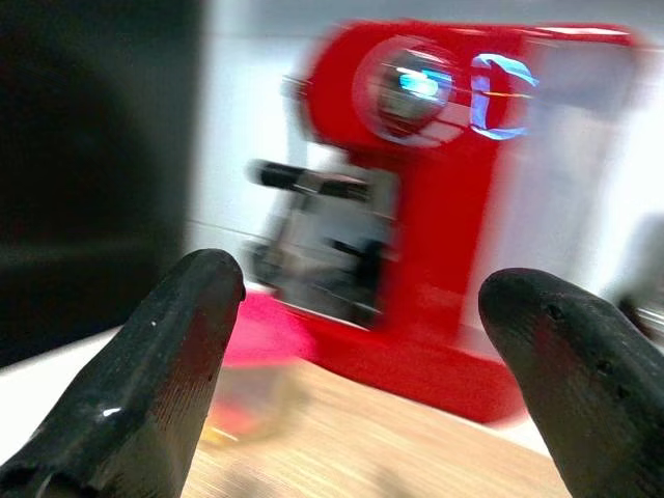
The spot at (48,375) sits 0.29 m from the camera.
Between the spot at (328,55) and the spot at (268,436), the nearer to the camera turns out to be the spot at (268,436).
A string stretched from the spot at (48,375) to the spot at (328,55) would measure 0.31 m.
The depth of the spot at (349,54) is 0.31 m.
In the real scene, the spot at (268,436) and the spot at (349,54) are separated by 0.27 m, point to point.
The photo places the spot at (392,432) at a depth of 0.29 m.
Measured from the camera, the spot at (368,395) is 0.33 m away.
